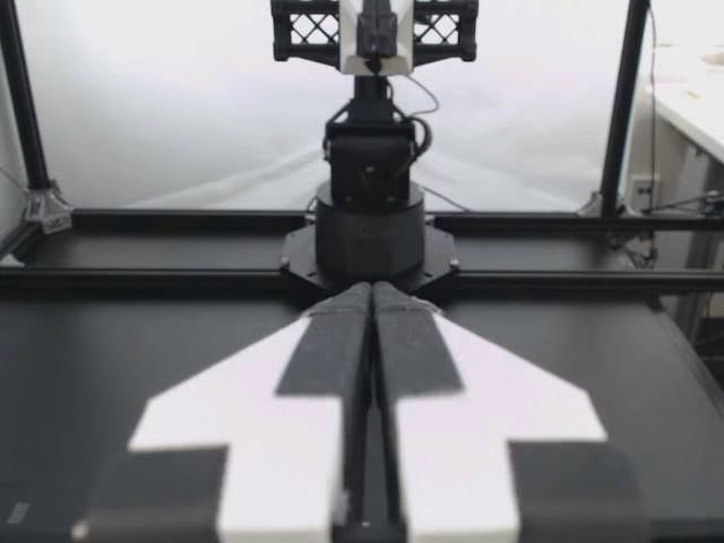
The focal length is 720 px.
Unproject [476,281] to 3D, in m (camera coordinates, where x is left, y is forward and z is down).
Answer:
(-0.100, 0.786, 0.015)

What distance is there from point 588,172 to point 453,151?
0.19 metres

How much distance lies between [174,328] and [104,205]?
401 millimetres

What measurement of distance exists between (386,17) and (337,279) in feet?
1.00

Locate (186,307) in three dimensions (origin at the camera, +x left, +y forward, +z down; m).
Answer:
(0.207, 0.755, 0.042)

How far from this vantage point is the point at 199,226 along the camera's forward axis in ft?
3.05

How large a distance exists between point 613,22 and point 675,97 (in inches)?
24.51

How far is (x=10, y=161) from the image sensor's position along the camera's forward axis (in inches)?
35.23

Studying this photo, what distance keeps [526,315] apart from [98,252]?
50.9 cm

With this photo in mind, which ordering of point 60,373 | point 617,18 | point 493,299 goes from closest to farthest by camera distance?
1. point 60,373
2. point 493,299
3. point 617,18

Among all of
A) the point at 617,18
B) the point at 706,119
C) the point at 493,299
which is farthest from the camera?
the point at 706,119

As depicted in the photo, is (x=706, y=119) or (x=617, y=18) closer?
(x=617, y=18)

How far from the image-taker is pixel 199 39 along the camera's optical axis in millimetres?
939

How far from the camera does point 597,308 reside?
2.465 feet

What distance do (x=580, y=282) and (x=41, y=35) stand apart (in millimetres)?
737

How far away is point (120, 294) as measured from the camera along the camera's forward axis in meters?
0.78

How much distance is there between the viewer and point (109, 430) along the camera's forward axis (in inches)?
22.89

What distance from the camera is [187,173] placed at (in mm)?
1023

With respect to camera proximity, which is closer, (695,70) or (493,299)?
(493,299)

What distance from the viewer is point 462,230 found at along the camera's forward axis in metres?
0.93

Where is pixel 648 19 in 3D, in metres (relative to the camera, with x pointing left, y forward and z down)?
(-0.315, 0.858, -0.296)

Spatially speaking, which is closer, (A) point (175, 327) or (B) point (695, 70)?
(A) point (175, 327)

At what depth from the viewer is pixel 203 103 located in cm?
97.8
